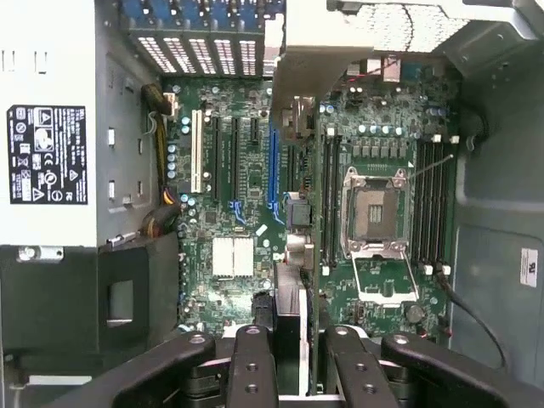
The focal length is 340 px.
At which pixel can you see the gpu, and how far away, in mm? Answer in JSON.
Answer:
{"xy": [290, 308], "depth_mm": 120}

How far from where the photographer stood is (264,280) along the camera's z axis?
37.4 cm

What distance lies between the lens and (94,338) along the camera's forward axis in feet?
0.741

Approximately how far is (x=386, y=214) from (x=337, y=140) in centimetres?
9.9

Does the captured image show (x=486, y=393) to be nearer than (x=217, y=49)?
Yes

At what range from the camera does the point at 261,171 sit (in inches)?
14.44

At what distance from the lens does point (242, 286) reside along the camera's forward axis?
0.373 m

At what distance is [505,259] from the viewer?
0.992 ft

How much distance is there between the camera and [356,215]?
0.372 m

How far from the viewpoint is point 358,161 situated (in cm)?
37.1

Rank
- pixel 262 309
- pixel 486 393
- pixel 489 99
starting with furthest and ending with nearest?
1. pixel 489 99
2. pixel 262 309
3. pixel 486 393

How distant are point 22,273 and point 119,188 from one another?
85 millimetres

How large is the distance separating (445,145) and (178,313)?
351 millimetres

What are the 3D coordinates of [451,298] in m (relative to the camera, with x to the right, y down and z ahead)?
(0.189, 0.095, 0.348)

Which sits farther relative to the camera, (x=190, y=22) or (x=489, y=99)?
(x=489, y=99)

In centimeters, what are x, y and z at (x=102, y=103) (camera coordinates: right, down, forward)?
(-11.6, -7.2, 22.8)

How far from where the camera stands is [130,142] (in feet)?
0.923
